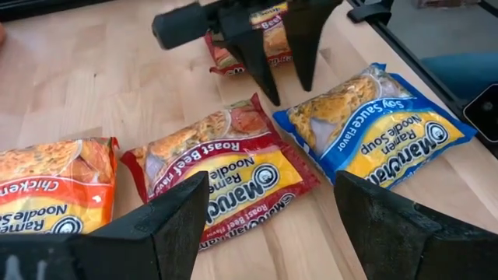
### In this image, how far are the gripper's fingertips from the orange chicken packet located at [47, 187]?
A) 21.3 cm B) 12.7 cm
A

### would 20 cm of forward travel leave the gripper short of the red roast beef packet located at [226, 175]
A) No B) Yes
A

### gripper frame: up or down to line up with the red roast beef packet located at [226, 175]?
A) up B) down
B

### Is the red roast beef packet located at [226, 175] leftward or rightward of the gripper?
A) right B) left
B

